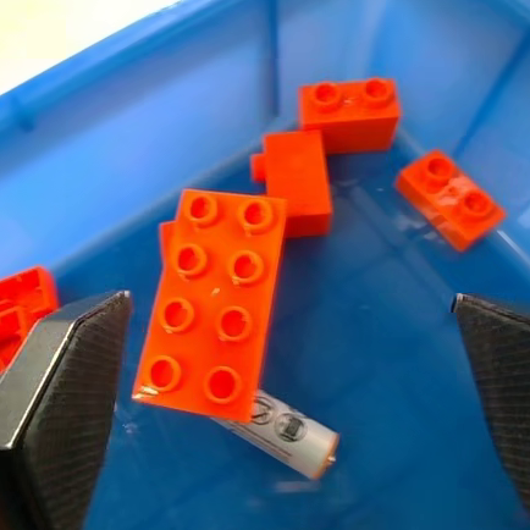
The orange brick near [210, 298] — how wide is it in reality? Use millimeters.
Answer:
31 millimeters
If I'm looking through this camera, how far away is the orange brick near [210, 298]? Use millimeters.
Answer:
129 millimeters
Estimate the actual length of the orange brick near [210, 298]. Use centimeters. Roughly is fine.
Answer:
6 centimeters
